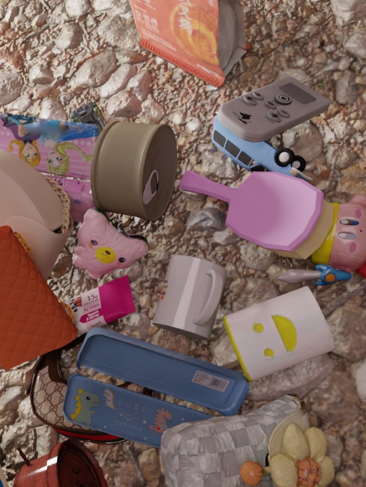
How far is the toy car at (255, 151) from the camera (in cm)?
81.4
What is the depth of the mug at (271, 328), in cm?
73.2
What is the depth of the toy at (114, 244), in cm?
84.3
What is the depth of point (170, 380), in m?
0.709
